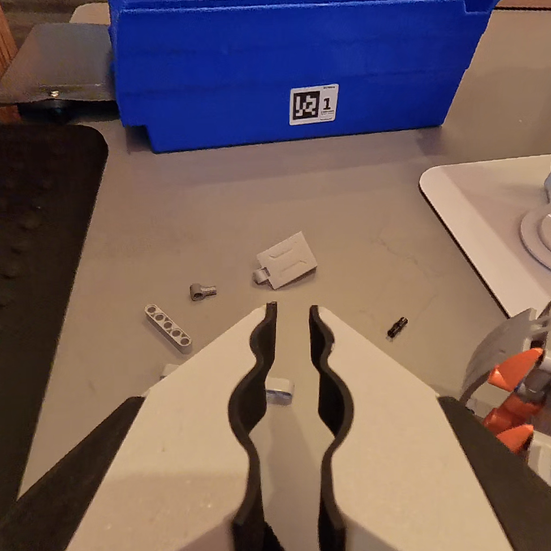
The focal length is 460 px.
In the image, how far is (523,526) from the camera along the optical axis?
6.2 centimetres

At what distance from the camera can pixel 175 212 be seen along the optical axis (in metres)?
0.350

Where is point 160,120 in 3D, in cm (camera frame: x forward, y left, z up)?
(38.5, 8.8, 11.5)

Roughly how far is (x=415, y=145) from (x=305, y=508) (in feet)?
1.106

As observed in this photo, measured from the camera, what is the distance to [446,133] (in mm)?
444

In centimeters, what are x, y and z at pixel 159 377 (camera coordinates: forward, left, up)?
(24.1, 6.2, -5.6)

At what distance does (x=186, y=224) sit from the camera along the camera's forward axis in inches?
13.41

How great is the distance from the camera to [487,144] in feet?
1.412

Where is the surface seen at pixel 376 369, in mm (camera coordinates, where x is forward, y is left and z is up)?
(99, -23, -22)

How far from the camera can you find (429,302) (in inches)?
11.36

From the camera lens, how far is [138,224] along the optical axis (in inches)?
13.35

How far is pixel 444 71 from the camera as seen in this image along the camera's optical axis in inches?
16.06

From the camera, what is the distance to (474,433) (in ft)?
0.264
